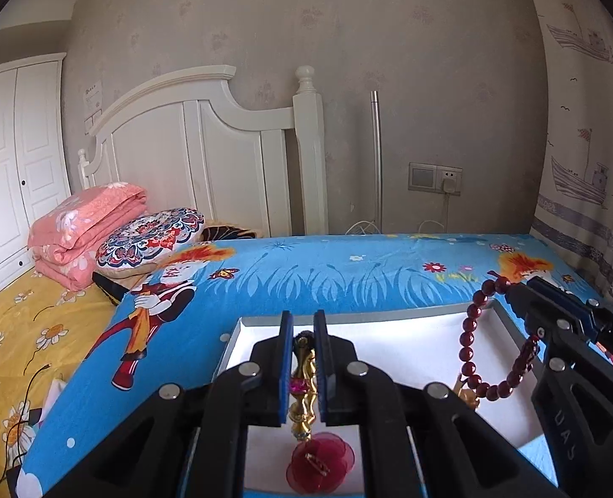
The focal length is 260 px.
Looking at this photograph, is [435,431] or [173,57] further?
[173,57]

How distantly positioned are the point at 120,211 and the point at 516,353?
124.7cm

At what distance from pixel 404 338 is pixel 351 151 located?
65.3 centimetres

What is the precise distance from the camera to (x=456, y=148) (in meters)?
0.65

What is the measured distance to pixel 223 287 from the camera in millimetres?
359

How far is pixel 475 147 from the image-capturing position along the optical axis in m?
0.63

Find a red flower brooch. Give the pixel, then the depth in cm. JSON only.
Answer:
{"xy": [319, 463], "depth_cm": 12.5}

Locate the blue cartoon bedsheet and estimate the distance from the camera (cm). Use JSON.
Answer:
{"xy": [325, 273], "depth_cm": 38.2}

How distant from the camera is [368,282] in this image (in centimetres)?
35.3

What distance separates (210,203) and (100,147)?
86.1 centimetres

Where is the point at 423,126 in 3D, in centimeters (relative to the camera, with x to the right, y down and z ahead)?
(34.8, -36.7, 65.9)

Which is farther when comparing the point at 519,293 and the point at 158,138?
the point at 158,138

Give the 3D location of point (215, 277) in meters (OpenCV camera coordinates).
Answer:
(-0.139, 0.044, 0.380)

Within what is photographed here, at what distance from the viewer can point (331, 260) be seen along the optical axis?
412 mm

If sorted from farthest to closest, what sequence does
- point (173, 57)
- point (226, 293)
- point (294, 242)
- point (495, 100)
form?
point (173, 57)
point (495, 100)
point (294, 242)
point (226, 293)

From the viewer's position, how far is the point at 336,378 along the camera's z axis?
76 millimetres

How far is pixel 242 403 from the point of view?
0.203 ft

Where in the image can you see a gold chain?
(303,393)

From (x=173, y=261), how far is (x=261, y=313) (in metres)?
0.23

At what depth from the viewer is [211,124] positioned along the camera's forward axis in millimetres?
798
